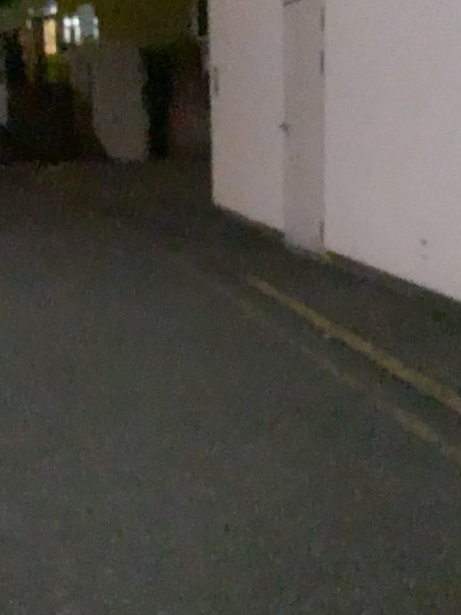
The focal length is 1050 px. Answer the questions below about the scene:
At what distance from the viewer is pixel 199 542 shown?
334 centimetres

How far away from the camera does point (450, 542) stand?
3375mm

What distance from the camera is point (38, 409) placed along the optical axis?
184 inches

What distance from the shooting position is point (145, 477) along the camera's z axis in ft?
12.8

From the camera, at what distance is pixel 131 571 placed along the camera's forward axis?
312 centimetres

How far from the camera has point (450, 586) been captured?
3.07 meters
